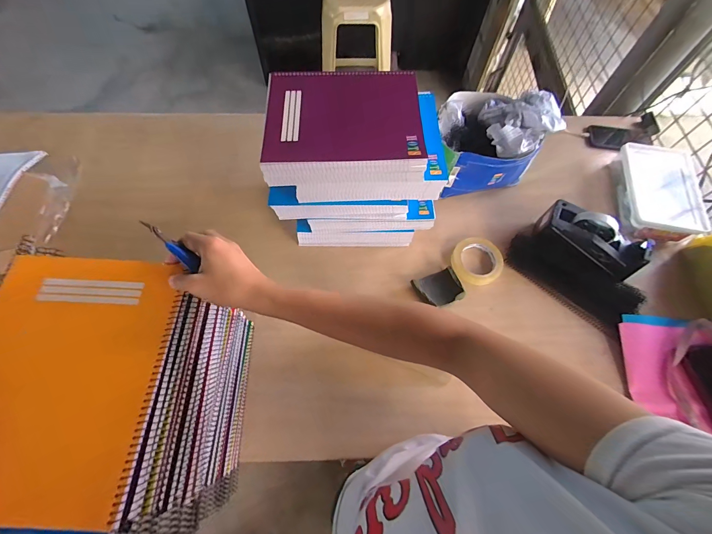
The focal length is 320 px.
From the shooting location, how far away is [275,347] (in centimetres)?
60.0

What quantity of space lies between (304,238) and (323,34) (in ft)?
5.573

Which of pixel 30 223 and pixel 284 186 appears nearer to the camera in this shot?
pixel 284 186

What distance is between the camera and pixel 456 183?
0.738m

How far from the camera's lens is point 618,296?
2.290 ft

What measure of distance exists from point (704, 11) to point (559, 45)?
0.718m

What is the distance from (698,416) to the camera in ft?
2.031

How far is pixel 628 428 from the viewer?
0.696 ft

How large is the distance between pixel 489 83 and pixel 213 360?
231.0cm

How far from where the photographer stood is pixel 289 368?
0.597m

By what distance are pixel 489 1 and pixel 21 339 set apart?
2590 millimetres

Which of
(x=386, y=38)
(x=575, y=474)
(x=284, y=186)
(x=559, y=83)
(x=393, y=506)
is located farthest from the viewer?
(x=386, y=38)

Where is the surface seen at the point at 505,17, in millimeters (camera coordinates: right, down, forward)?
(830, -1383, 1768)

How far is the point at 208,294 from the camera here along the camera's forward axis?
1.050 feet

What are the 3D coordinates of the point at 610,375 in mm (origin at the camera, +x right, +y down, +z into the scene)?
(507, 217, 638)

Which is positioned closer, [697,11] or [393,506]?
[393,506]

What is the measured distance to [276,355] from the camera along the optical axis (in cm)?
59.9

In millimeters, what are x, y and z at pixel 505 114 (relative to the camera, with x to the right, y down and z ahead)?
(343, -349, 730)

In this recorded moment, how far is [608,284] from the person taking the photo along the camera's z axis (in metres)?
0.694

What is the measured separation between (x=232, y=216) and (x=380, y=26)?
1566mm

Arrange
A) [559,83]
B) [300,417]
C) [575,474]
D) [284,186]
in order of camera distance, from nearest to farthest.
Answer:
[575,474], [284,186], [300,417], [559,83]

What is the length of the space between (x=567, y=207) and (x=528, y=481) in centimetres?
63.0

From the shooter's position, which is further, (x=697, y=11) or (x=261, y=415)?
(x=697, y=11)
